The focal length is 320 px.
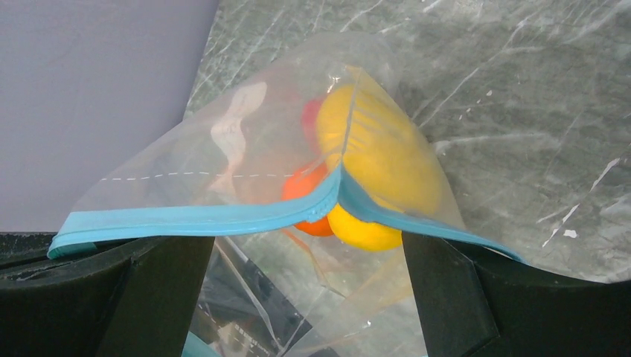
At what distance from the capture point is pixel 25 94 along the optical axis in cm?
38.9

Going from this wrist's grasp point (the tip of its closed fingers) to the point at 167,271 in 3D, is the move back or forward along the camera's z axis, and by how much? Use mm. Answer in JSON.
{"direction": "back", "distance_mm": 47}

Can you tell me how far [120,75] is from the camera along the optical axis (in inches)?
17.85

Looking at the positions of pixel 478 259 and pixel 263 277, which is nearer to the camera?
pixel 478 259

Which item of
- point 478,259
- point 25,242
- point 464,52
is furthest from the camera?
point 464,52

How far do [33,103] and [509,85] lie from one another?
20.97 inches

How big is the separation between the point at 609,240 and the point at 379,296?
20.0 centimetres

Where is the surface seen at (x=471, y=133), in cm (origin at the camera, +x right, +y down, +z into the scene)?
(13.2, -3.8, 28.4)

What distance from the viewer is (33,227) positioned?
485 mm

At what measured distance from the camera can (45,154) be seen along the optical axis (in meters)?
0.440

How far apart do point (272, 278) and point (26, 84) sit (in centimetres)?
38.4

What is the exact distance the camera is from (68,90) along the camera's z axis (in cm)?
41.9

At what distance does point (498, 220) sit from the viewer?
0.274 m

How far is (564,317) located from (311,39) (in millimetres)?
379

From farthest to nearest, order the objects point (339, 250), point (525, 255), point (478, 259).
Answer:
1. point (339, 250)
2. point (525, 255)
3. point (478, 259)

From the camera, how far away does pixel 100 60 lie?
0.426m

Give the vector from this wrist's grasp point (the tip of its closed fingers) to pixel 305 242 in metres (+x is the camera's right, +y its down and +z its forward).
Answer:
(-0.014, 0.061, 0.246)

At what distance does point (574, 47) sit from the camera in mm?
240

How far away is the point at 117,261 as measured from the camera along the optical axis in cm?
8.4

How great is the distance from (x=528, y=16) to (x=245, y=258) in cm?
42.1

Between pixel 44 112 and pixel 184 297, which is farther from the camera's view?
pixel 44 112

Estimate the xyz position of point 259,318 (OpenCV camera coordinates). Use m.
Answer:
(-0.084, 0.191, 0.434)

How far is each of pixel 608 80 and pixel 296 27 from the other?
309 mm

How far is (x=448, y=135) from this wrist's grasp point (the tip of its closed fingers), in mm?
199

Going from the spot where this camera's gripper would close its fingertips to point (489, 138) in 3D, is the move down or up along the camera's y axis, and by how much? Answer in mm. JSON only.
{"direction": "up", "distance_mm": 52}

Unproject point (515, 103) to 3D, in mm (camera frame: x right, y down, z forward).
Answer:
(160, -61, 264)

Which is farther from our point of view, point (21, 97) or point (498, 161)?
point (21, 97)
